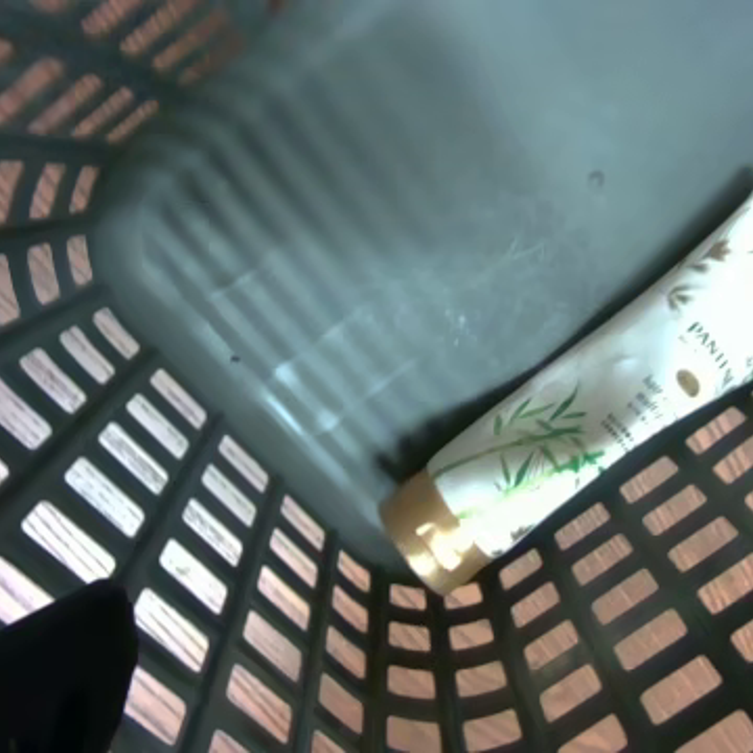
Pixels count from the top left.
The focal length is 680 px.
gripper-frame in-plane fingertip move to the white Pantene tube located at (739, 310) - 10.3 cm to the right and 2.2 cm down
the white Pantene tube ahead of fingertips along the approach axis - 18.1 cm
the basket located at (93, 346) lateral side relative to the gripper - left
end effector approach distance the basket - 14.0 cm
